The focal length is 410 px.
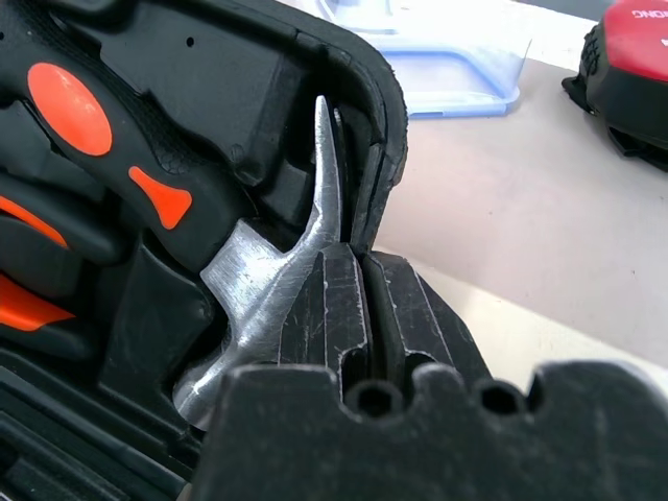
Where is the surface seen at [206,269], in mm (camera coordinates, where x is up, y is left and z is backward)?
(-6, 37, -122)

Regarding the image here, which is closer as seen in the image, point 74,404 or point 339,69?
point 339,69

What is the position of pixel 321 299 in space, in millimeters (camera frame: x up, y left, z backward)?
(-10, 1, -79)

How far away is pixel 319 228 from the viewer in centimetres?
11.4

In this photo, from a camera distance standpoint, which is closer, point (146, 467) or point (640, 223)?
point (146, 467)

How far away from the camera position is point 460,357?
0.066m

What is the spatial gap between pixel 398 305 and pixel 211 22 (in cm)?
10.3

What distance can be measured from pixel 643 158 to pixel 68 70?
347 mm

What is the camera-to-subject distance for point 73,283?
145 millimetres

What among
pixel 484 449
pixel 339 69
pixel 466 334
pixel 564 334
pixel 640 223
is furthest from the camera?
pixel 640 223

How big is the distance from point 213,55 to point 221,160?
0.031 m

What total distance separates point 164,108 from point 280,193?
0.046 metres

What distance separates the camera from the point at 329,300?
7.8 cm

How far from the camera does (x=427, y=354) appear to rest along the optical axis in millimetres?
65

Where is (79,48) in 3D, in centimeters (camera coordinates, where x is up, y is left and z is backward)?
(6.1, 7.7, -12.6)

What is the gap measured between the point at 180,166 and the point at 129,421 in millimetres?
91

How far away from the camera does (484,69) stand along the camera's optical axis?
34.1 cm

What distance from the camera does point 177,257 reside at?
123mm

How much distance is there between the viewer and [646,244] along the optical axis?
0.765 feet

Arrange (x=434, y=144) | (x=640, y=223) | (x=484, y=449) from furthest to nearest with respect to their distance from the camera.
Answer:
(x=434, y=144) → (x=640, y=223) → (x=484, y=449)

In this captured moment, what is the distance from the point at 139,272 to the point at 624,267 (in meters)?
0.236

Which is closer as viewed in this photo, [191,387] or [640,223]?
[191,387]

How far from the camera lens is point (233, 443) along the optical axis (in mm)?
52
